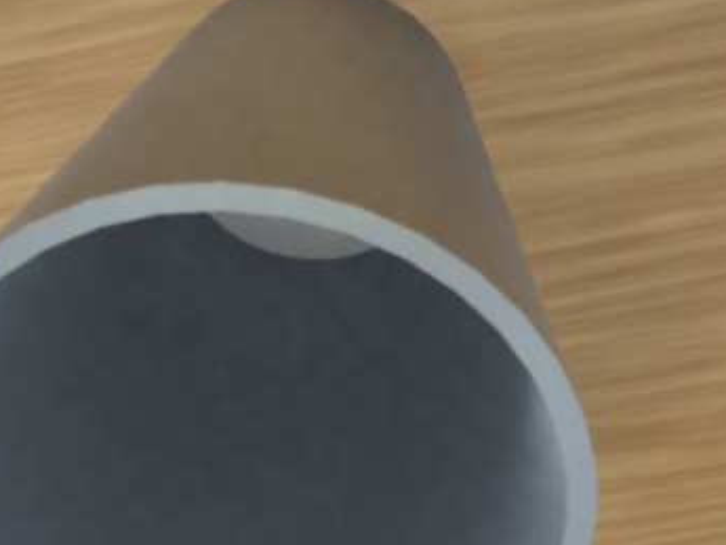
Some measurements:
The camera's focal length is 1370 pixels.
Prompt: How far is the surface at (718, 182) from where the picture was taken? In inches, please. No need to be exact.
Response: 9 in

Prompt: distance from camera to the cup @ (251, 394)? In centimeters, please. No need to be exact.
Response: 21 cm

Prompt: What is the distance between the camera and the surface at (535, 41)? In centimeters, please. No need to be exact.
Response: 22 cm

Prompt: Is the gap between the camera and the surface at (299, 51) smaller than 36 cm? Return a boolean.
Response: True

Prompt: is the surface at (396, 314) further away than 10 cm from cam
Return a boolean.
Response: True

